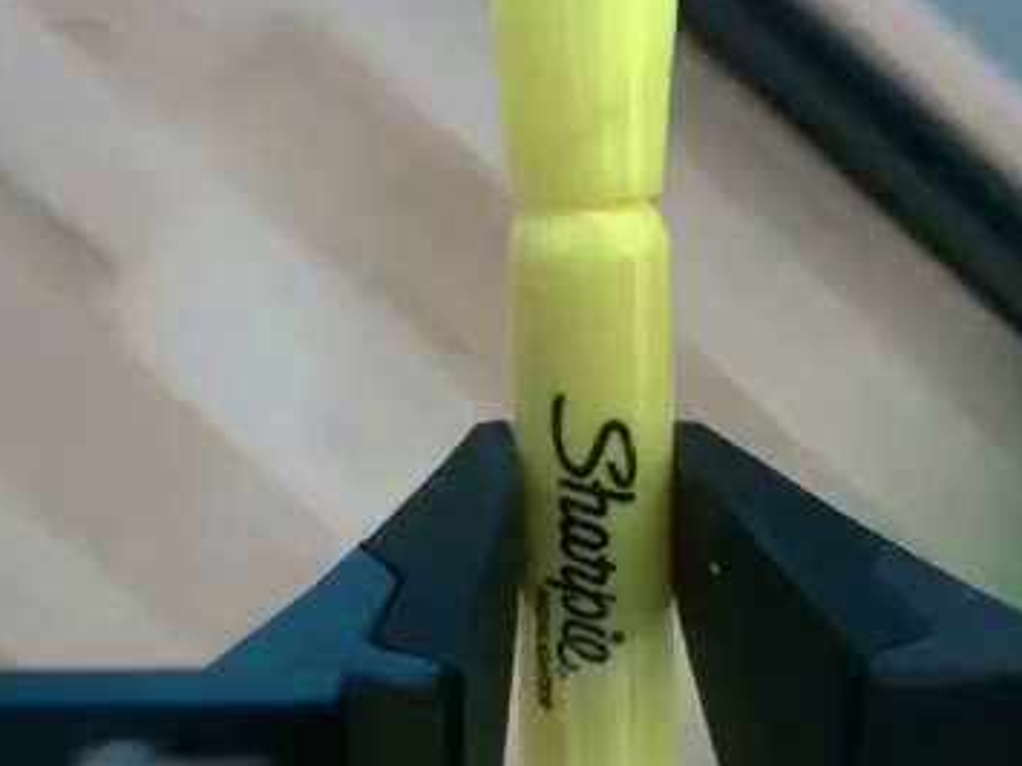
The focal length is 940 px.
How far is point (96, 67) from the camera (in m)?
0.22
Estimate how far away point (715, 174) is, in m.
0.22
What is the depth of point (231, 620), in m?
0.22
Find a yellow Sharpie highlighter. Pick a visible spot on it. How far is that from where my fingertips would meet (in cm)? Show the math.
Where the fingertips would meet: at (608, 472), depth ≈ 10.9 cm
Yellow Sharpie highlighter: at (585, 234), depth ≈ 8.8 cm
Ahead = object depth - fingertip depth = 8.8 - 10.9 = -2.1 cm
Right of the fingertips ≈ -0.4 cm
Down from the fingertips ≈ -2.6 cm
Straight-line distance = √(ahead² + right² + down²) = √((-2.1)² + (-0.4)² + (-2.6)²) = 3.4 cm
